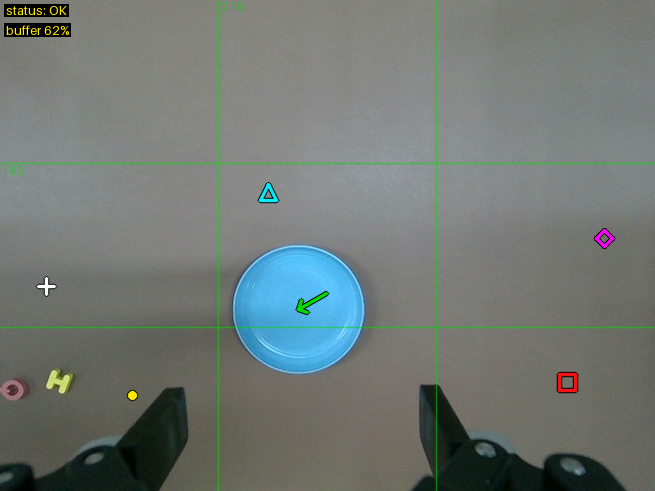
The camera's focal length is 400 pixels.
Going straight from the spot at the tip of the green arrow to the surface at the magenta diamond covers 496 millimetres.
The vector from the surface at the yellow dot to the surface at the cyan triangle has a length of 388 millimetres.
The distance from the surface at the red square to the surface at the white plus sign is 842 millimetres.
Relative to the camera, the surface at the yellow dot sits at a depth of 625 millimetres.
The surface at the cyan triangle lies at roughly 602 millimetres from the camera.
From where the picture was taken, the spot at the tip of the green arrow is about 615 millimetres away.
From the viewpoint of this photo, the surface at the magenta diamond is 621 millimetres away.
